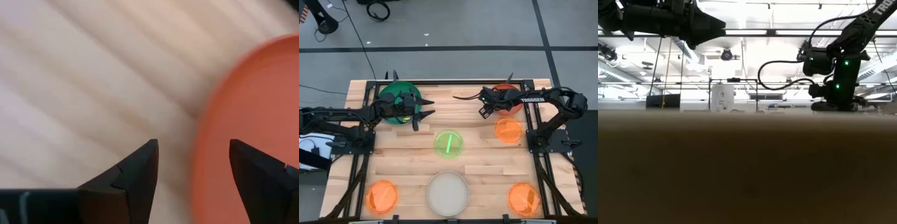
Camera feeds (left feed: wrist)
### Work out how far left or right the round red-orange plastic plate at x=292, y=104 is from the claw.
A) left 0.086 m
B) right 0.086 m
B) right 0.086 m

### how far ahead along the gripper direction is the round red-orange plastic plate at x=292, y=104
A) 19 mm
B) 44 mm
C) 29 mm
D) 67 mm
D) 67 mm

